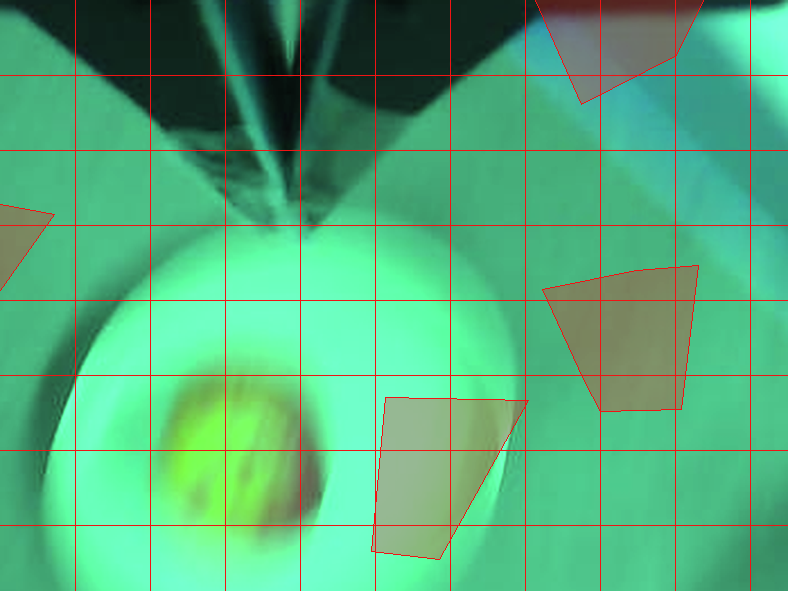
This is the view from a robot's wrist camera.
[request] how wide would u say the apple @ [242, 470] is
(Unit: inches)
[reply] 2.6 inches
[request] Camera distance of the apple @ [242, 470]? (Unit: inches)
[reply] 15.1 inches
